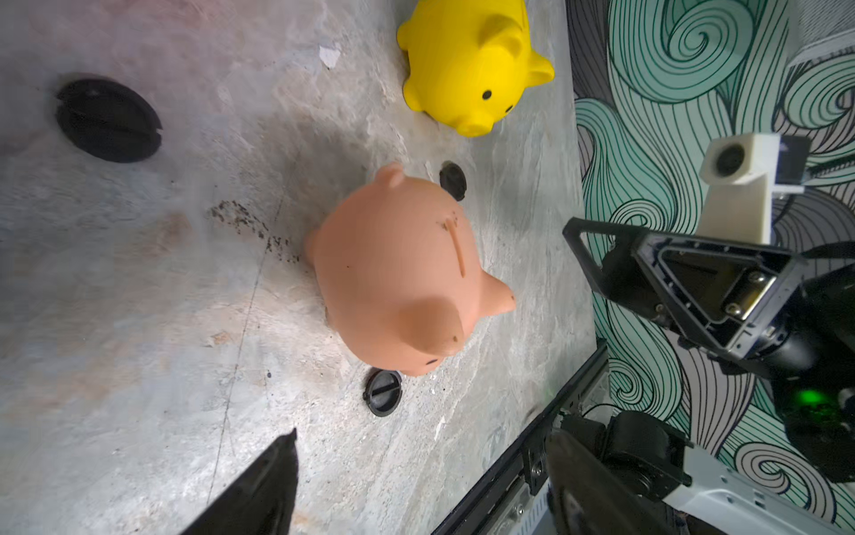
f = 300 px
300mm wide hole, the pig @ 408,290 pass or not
yes

